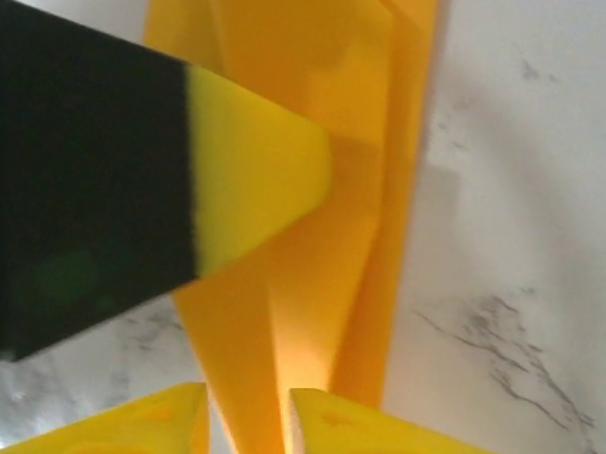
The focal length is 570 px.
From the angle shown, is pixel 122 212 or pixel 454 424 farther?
pixel 454 424

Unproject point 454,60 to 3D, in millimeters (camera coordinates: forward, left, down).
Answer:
(119, -31, -35)

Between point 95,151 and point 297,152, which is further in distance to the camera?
point 297,152

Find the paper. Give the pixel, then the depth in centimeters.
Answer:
[304,63], 12.9 centimeters

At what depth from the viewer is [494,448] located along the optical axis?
4.46 inches

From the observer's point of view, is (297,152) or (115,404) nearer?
(297,152)

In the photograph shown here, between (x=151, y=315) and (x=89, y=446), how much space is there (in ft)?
0.318

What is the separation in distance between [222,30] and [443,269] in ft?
0.260

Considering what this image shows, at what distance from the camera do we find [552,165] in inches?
4.30

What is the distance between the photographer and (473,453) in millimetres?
72

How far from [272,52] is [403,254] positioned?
56mm

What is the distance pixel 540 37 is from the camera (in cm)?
11.1

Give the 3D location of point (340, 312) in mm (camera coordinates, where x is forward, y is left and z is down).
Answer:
(128, -8, 19)

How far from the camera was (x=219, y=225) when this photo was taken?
94 mm

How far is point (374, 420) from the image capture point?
8.0 cm

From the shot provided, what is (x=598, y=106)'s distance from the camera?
0.106m

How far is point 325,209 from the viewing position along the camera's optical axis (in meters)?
0.126
